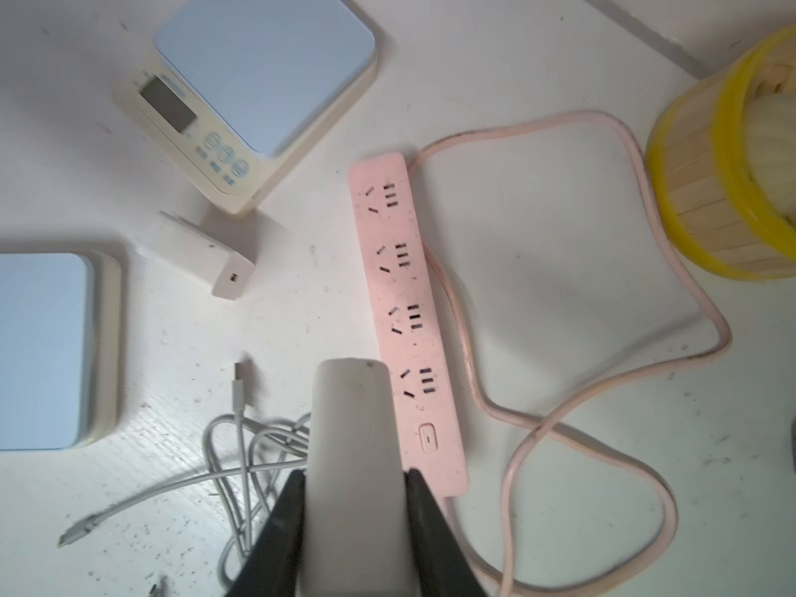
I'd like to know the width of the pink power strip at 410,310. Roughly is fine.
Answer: 4 centimetres
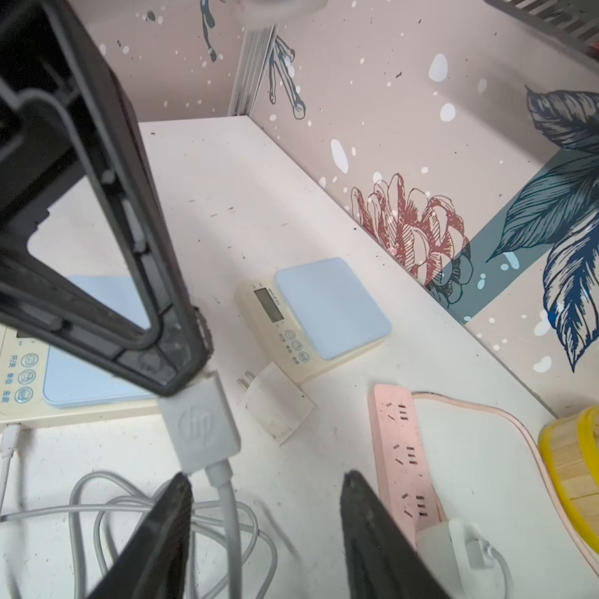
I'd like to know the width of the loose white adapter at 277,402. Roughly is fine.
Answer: 6 centimetres
